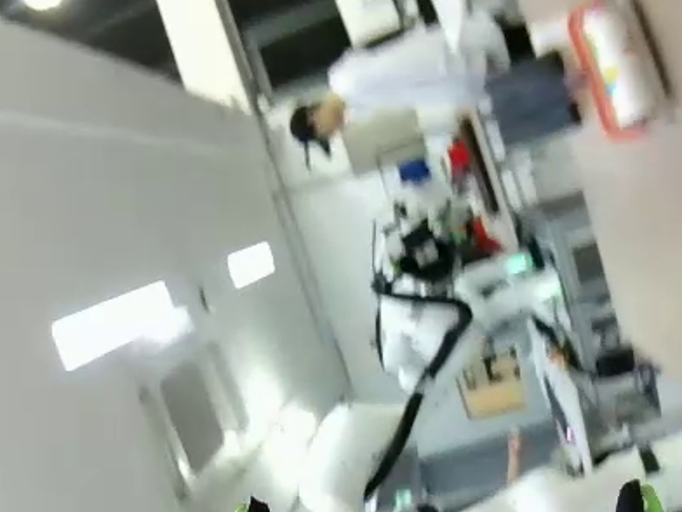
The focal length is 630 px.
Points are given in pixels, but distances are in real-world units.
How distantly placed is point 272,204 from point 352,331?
1370mm

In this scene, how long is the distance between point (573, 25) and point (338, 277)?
17.297 ft

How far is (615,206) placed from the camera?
2.714 ft

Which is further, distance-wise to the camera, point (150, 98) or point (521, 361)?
point (150, 98)

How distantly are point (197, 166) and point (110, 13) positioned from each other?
2397mm

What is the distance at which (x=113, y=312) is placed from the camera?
9.075 feet

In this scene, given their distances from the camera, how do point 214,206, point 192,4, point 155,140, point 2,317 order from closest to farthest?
1. point 2,317
2. point 155,140
3. point 214,206
4. point 192,4

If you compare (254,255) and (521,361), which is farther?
(254,255)

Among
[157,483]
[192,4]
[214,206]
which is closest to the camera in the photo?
[157,483]

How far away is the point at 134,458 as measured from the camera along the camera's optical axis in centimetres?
252.7

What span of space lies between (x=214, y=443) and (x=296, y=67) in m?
3.949

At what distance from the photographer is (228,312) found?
157.47 inches

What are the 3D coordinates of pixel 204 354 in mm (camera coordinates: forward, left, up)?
(3497, 771, -549)

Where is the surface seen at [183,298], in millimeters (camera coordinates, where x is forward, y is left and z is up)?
(3484, 883, -231)

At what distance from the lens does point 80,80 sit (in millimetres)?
3122

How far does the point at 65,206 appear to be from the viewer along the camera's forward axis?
2666mm

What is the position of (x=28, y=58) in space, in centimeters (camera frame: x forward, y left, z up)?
(269.0, 146.9, 97.4)

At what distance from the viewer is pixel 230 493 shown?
320.0 centimetres

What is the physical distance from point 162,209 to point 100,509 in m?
1.881

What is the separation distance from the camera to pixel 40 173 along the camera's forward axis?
2550 mm

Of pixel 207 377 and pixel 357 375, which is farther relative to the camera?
pixel 357 375

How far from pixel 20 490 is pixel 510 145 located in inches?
76.10

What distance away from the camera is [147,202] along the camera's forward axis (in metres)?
3.443
